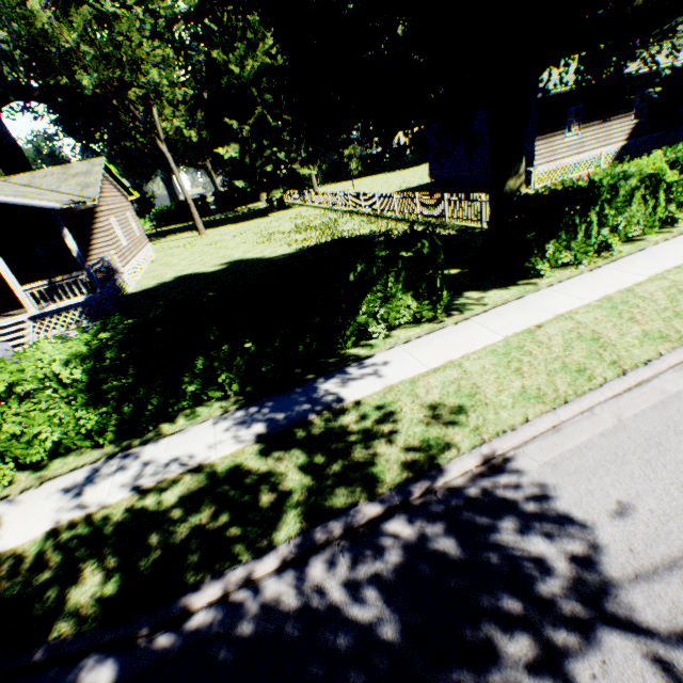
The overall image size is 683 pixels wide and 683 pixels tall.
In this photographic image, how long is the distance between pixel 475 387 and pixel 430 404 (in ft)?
2.73

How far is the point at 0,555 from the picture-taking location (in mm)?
4742

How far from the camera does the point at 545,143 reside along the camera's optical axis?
18.4m

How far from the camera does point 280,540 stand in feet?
13.3

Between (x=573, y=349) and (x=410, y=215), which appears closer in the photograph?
(x=573, y=349)

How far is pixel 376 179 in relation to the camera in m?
47.4

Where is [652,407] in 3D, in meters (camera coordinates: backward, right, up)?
(-4.74, 4.32, -0.91)

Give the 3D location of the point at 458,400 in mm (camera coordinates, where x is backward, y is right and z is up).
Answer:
(-5496, 1881, -953)

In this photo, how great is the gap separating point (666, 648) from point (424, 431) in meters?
2.93

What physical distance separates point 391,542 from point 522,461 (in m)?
2.00

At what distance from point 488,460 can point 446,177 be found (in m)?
26.1

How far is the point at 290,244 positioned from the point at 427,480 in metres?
17.6

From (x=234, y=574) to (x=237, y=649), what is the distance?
2.18 ft

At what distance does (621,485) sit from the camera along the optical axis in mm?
3895

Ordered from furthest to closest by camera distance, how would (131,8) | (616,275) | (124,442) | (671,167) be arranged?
(131,8) > (671,167) > (616,275) > (124,442)

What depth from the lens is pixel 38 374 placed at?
5543 mm

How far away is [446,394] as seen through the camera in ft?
18.7

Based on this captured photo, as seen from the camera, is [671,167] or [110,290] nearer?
[671,167]

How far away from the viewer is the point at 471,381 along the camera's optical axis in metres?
5.84

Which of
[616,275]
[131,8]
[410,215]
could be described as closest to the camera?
[616,275]

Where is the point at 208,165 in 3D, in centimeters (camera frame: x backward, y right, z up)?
(-6738, -2621, 3463)

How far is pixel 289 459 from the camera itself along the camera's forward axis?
516cm
